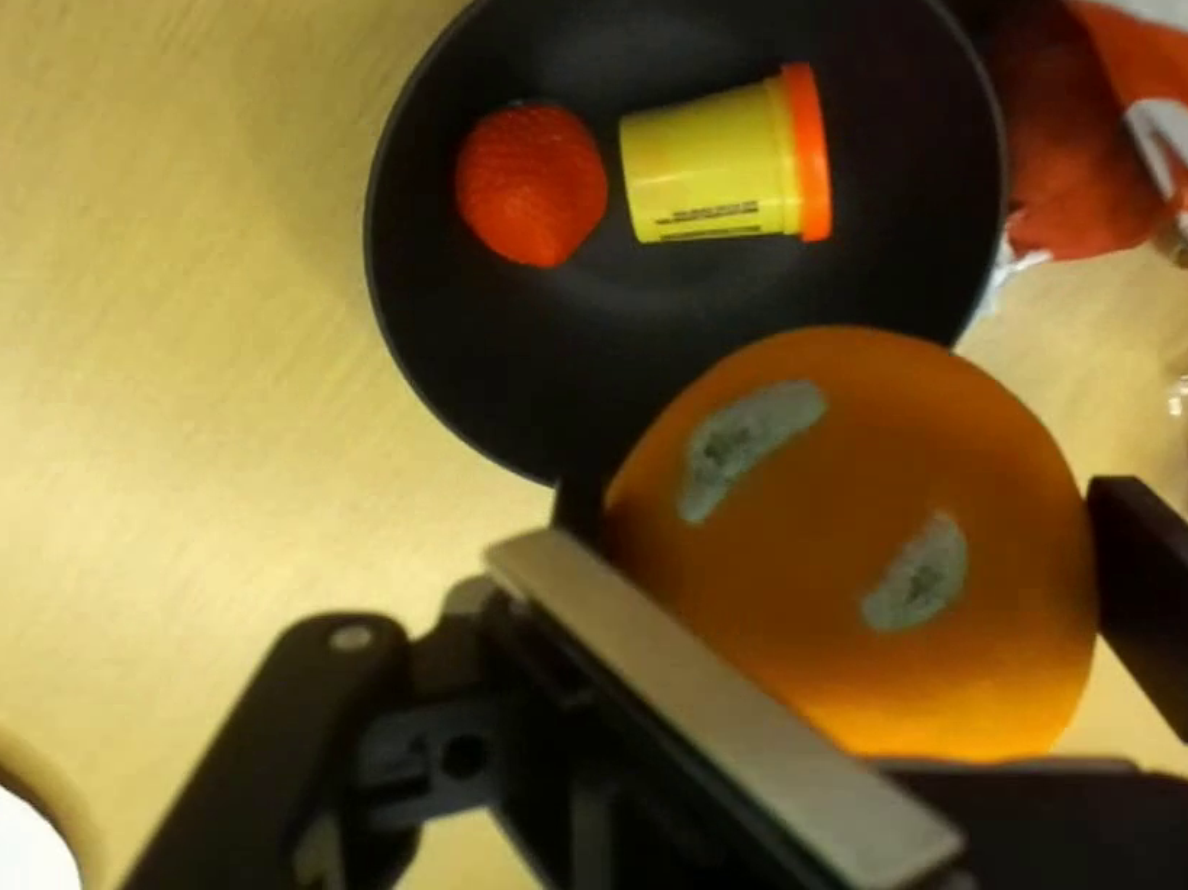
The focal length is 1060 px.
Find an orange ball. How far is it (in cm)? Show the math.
Location: (852, 542)
Endpoints: (684, 389), (1082, 687)
Size in pixels = sqrt((1082 - 684)^2 + (687 - 389)^2) = 497 px
True size: about 6.8 cm
Distance from the camera = focal length * true size / size in pixels = 1060 * 6.8 / 497 = 14.5 cm
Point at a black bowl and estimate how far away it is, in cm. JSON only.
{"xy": [647, 368], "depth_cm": 34.7}
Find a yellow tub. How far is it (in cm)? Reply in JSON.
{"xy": [714, 163], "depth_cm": 29.5}
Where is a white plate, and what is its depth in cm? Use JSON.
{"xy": [15, 848], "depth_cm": 47.0}
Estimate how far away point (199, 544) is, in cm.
40.2
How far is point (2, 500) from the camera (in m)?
0.38
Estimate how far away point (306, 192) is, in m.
0.33
